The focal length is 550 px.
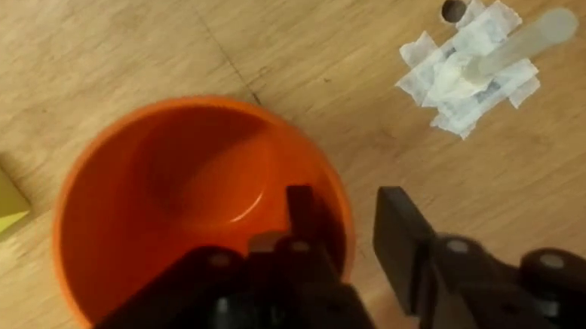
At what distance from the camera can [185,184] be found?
21.9 cm

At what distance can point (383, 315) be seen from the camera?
23.9 centimetres

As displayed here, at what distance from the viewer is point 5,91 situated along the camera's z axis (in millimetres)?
212

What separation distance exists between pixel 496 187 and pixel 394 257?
0.091 metres

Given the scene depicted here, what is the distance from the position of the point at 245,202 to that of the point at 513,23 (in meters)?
0.122

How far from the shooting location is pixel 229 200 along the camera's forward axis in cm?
22.2

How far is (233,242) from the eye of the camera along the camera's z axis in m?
0.219

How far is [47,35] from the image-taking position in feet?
0.683

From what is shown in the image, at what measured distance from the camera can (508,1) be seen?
21.3 cm

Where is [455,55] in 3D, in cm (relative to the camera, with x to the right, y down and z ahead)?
(6.1, -4.1, 21.5)

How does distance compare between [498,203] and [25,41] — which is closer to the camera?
[25,41]

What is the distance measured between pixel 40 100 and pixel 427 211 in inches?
6.38

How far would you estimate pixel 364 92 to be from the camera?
218 millimetres

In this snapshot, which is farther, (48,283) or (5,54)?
(48,283)

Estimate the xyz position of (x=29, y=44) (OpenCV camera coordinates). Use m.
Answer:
(-0.103, -0.047, 0.209)

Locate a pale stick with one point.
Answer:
(521, 44)

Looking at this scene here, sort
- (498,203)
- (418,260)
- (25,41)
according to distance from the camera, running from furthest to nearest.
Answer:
1. (498,203)
2. (25,41)
3. (418,260)

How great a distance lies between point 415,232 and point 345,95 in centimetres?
8.8
